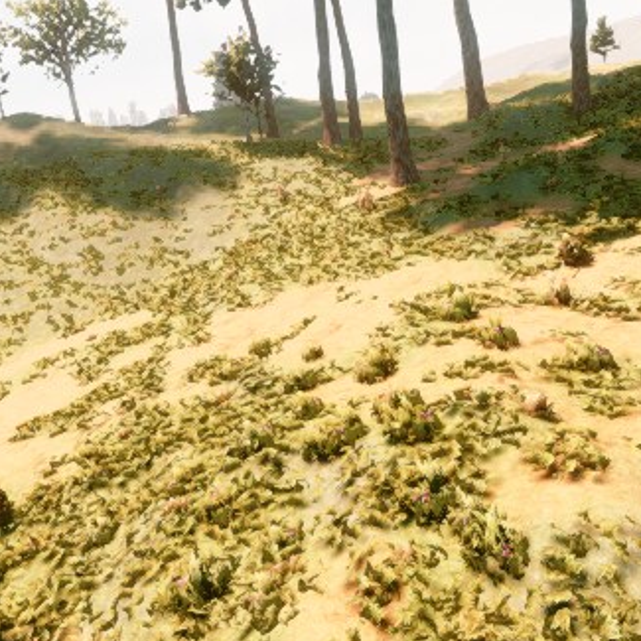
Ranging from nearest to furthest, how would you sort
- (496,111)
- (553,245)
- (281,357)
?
(281,357) < (553,245) < (496,111)

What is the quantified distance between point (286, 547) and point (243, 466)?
2.21 meters

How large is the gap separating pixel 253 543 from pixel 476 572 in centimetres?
301

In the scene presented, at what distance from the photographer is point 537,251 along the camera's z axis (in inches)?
642

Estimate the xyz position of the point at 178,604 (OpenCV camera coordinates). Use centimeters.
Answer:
(-177, 351, 751)

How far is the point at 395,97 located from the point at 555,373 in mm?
18067

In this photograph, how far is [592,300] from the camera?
12759 millimetres

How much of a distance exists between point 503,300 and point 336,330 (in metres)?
3.51

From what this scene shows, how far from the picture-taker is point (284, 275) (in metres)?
19.3

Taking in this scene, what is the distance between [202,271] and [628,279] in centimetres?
1504

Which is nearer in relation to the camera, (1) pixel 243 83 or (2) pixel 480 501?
(2) pixel 480 501

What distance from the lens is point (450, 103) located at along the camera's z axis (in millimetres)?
47601

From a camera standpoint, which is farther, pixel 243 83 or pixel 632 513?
pixel 243 83

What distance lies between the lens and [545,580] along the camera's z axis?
6.03 m

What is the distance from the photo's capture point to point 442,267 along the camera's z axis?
16.4 m

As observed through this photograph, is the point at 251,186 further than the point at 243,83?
No

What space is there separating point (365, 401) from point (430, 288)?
17.5 ft

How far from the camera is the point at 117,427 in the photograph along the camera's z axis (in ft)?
41.5

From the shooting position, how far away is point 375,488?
796 cm

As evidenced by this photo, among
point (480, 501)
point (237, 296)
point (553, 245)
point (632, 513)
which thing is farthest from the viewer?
point (237, 296)

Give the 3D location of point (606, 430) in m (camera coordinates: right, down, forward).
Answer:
(3.51, 1.40, 8.30)

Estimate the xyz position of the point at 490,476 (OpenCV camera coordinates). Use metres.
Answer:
(1.92, 1.82, 7.55)

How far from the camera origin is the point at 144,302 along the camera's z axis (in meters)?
22.6
